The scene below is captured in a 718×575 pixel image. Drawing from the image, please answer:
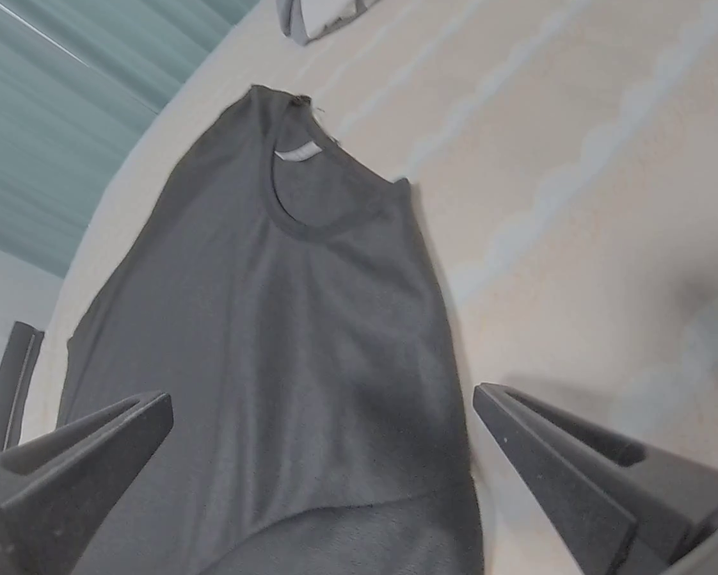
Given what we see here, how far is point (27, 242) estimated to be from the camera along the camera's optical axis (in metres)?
1.628

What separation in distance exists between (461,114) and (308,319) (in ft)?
0.460

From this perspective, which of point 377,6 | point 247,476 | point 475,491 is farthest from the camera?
point 377,6

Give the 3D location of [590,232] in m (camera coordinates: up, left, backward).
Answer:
(0.017, -0.087, -0.111)

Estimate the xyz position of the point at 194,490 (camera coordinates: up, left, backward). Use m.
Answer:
(-0.130, 0.097, -0.179)

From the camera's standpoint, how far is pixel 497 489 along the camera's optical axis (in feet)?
0.340

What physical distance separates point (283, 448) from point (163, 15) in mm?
1719

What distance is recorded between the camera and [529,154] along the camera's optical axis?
135 millimetres

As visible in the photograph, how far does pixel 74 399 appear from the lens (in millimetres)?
372

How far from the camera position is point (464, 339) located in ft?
0.424

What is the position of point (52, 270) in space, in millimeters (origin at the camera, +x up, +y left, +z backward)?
(32, 2305, -1886)

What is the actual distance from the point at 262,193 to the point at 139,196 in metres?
0.517

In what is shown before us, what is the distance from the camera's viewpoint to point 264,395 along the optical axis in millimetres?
173

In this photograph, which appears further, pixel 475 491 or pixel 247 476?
pixel 247 476

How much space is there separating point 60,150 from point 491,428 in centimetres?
220.1

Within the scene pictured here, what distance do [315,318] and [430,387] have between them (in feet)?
0.229

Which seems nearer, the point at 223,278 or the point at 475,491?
the point at 475,491

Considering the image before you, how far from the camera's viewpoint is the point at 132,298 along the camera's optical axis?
352mm

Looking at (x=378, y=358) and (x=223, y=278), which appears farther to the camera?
(x=223, y=278)

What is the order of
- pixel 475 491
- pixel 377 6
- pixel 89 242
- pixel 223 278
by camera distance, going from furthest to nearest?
pixel 89 242, pixel 377 6, pixel 223 278, pixel 475 491

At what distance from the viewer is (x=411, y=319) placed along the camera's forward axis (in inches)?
5.56

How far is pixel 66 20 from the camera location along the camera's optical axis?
2.666ft

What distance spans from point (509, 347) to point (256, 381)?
0.132 metres
